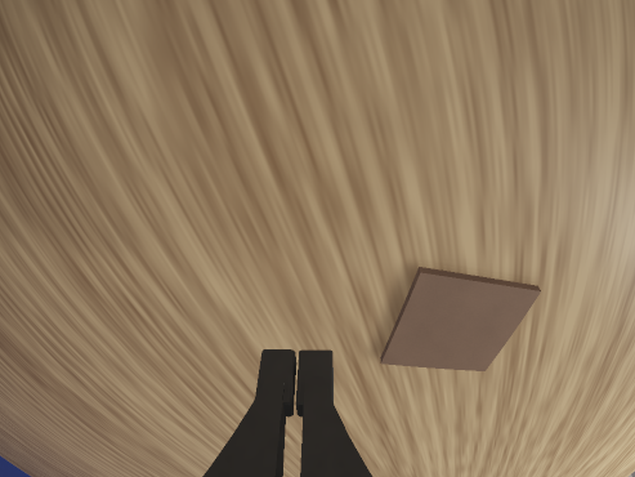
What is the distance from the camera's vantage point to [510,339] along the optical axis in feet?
0.526

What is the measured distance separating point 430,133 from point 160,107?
0.278 feet

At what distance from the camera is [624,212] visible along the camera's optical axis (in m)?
0.116

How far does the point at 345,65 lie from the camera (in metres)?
0.098

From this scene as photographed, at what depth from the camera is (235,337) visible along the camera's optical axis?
166 mm

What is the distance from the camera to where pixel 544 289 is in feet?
0.464

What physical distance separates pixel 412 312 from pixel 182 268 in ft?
0.312

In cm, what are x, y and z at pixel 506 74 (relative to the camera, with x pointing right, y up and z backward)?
(5.6, 5.0, -9.5)

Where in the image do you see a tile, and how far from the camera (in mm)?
(456, 320), 148 mm

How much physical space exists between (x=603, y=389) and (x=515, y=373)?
96 mm

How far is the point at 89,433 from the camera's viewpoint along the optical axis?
0.262 metres

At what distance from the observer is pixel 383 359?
6.49 inches

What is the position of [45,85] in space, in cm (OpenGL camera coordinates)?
(-9.6, 5.5, -10.1)

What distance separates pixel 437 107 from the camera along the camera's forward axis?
10.4cm

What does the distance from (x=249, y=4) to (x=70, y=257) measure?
129 millimetres
